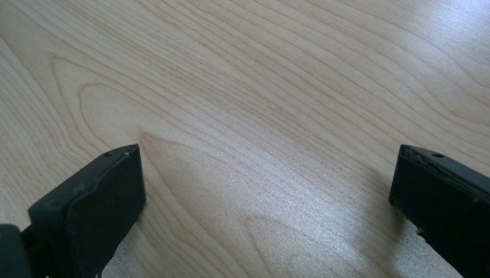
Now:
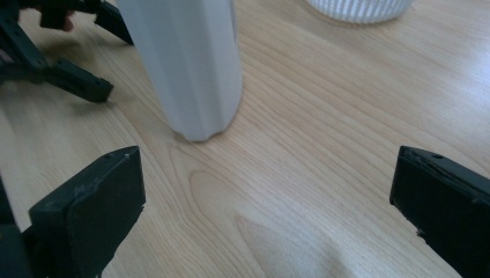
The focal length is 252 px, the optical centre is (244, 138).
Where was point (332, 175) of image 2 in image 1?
[269, 75]
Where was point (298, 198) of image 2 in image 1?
[225, 105]
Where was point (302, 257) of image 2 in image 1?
[227, 175]
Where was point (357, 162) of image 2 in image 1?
[301, 59]
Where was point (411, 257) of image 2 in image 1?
[364, 160]
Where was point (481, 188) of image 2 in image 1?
on the gripper
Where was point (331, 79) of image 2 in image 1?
out of view
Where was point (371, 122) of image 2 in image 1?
[320, 13]
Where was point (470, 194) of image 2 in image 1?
on the gripper
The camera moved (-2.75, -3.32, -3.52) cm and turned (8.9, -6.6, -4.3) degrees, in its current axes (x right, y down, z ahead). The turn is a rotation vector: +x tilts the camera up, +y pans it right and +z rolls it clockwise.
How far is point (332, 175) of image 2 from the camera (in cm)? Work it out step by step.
Match in image 1: (269, 75)
Lens distortion: small
Without the rotation = (269, 75) rotated by (-8.9, 6.6, 4.3) degrees = (301, 118)
Disparity in y = 118 - 175 = -57 px
Pixels from centre = 118 - 138 = -20 px
Depth = (focal length * move down - pixels from centre * move ahead) / disparity = (252 * (-3.32) - (-20) * (-3.52)) / (-57) = (-836.64 - 70.4) / (-57) = -907.04 / (-57) = 15.9 cm
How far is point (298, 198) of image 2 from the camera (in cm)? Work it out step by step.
Match in image 1: (225, 105)
Lens distortion: small
Without the rotation = (225, 105) rotated by (-8.9, 6.6, 4.3) degrees = (255, 144)
Disparity in y = 144 - 198 = -54 px
Pixels from centre = 144 - 138 = 6 px
Depth = (focal length * move down - pixels from centre * move ahead) / disparity = (252 * (-3.32) - 6 * (-3.52)) / (-54) = (-836.64 - (-21.12)) / (-54) = -815.52 / (-54) = 15.1 cm
